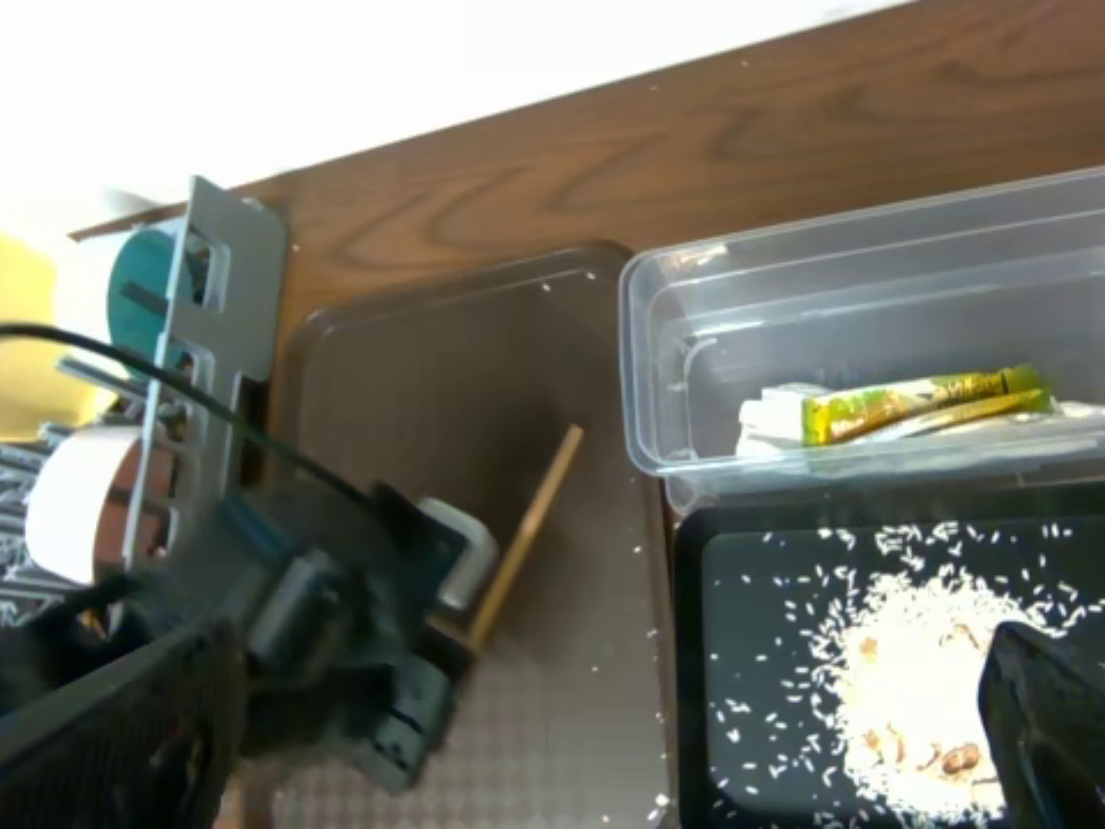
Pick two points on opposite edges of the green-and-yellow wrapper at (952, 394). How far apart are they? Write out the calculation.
Actual span ≈ 12.8 cm
Endpoints: (805, 424), (1040, 377)
Span in the image = sqrt((1040 - 805)^2 + (424 - 377)^2) = 240 px
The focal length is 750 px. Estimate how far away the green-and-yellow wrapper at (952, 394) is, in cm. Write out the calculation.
Distance = focal length * actual span / span in the image = 750 * 12.8 / 240 = 40.0 cm
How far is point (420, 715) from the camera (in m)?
0.347
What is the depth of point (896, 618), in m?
0.416
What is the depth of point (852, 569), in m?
0.432
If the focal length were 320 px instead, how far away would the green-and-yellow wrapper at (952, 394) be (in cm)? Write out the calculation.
Distance = focal length * actual span / span in the image = 320 * 12.8 / 240 = 17.1 cm
